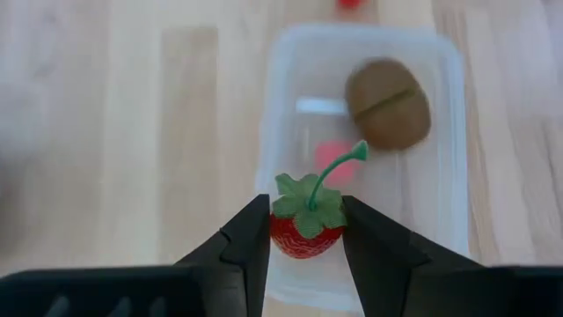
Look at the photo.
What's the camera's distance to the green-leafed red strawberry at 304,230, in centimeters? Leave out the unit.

9.1

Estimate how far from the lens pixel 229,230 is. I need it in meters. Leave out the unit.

0.076

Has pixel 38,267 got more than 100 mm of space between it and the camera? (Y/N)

Y

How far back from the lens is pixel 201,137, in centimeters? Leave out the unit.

23.0

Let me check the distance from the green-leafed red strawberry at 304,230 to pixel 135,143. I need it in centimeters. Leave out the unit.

19.2

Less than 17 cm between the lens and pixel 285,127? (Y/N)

N

